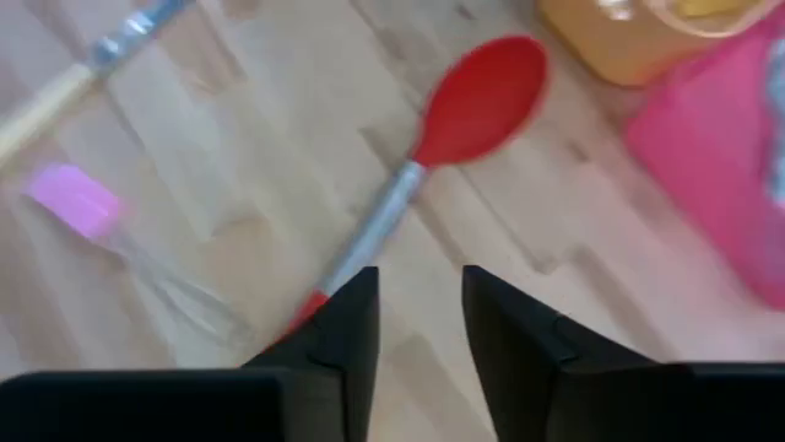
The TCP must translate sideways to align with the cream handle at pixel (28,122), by 0.261 meters to the left.
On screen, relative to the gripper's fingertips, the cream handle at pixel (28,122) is higher.
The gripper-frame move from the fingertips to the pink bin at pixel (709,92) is 0.240 meters to the right, 0.039 meters up and 0.230 meters forward.
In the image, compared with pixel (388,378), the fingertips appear higher.
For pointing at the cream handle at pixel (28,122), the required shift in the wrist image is up.
